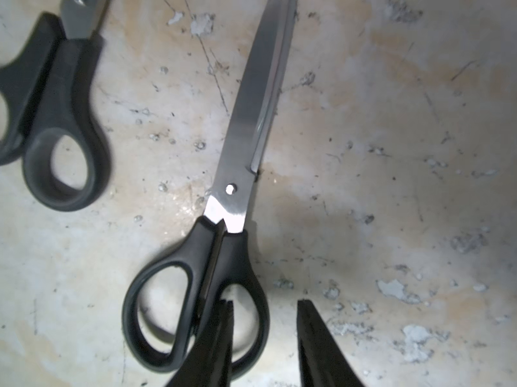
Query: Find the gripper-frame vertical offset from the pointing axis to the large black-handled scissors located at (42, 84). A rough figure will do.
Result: 85 millimetres up.
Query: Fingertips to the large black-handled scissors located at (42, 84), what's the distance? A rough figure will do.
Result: 127 millimetres.
